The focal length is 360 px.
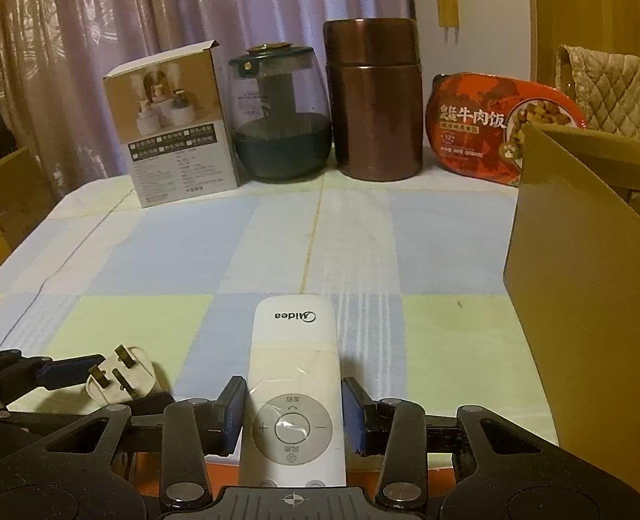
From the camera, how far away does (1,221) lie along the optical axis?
756 mm

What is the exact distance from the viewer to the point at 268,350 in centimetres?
14.7

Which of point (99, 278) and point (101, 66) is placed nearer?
point (99, 278)

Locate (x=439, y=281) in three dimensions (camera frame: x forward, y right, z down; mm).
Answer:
(279, 93, 15)

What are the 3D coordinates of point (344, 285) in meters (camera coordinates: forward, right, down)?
(0.285, 0.019, 0.019)

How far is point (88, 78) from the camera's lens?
1.15m

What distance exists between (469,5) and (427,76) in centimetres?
45.8

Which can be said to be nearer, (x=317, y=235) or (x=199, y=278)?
(x=199, y=278)

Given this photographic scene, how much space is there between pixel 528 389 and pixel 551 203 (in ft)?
0.36

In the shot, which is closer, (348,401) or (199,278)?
(348,401)

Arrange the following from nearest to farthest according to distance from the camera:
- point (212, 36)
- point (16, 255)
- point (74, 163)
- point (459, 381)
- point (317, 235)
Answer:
point (459, 381)
point (317, 235)
point (16, 255)
point (212, 36)
point (74, 163)

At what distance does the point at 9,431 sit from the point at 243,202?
34.4 centimetres

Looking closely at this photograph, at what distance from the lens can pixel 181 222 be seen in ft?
1.30

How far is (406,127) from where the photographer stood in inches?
15.94

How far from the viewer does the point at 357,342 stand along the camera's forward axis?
0.24m

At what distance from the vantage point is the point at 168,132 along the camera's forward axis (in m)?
0.39

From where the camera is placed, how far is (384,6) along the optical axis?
1.04 m

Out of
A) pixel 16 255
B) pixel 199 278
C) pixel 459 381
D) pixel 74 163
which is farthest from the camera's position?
pixel 74 163

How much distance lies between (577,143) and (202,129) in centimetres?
37.5

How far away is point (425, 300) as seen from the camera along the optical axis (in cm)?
26.3

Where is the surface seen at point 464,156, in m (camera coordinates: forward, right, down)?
(0.418, 0.176, -0.129)

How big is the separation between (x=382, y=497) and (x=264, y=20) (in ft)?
4.43

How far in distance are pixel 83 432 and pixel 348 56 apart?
0.41m
